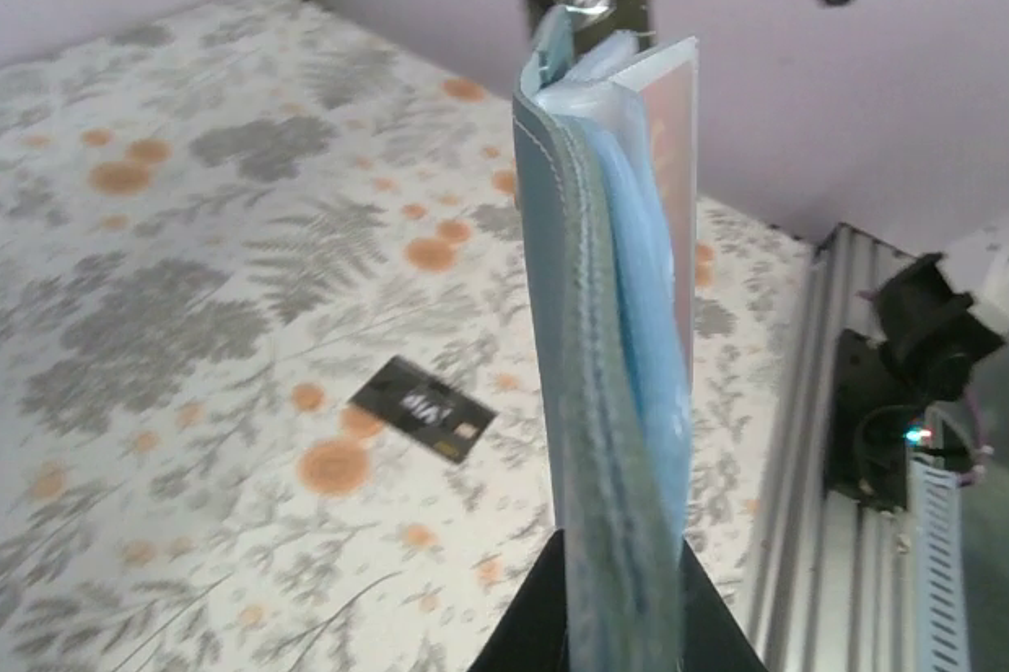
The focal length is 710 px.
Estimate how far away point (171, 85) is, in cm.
63.3
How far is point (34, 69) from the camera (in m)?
0.589
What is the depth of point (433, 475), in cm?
44.5
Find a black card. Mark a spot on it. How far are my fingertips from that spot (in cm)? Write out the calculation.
Where the fingertips would meet: at (620, 570), depth ≈ 9.5 cm
Black card: at (404, 397), depth ≈ 47.9 cm
Forward = object depth − fingertip depth = 47.9 − 9.5 = 38.4 cm
Right of the fingertips ≈ -13.9 cm
Down from the fingertips ≈ 2.2 cm
Straight-line distance = √(forward² + right² + down²) = √(38.4² + (-13.9)² + 2.2²) = 40.9 cm
